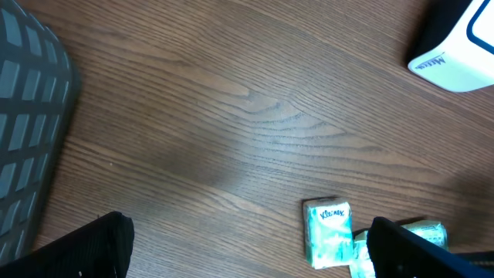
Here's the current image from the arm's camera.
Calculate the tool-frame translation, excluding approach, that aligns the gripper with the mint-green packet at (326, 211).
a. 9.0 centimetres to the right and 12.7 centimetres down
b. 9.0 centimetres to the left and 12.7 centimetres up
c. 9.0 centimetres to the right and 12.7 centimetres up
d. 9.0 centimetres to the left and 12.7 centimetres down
a. 9.0 centimetres to the right and 12.7 centimetres down
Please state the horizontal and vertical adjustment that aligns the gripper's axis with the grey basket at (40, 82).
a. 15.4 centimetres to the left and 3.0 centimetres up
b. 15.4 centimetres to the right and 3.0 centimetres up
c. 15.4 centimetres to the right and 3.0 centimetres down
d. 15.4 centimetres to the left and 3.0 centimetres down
a. 15.4 centimetres to the left and 3.0 centimetres up
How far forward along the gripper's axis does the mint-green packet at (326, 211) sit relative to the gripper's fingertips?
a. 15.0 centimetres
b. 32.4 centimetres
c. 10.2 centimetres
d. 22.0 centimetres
a. 15.0 centimetres
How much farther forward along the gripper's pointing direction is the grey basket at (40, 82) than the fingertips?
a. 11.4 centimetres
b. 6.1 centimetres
a. 11.4 centimetres
